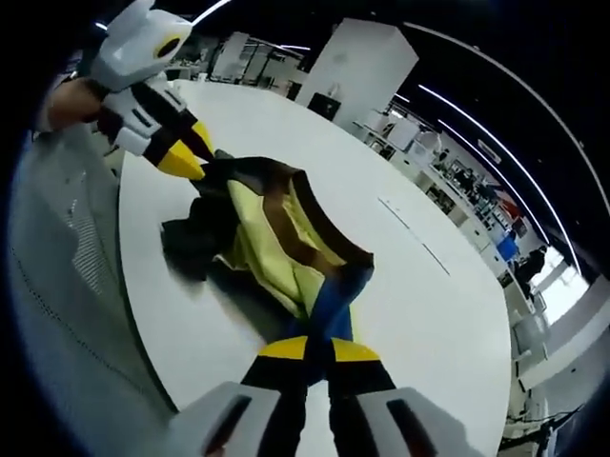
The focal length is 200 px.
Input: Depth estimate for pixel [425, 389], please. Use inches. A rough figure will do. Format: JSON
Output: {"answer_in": 8}
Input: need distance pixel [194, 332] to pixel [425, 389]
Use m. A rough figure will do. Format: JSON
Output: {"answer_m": 0.29}
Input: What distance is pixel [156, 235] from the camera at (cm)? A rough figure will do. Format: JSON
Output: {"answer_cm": 18}
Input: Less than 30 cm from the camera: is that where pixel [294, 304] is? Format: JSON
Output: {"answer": true}
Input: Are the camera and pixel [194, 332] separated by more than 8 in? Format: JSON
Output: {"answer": false}
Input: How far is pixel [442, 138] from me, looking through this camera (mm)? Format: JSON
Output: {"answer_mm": 4325}
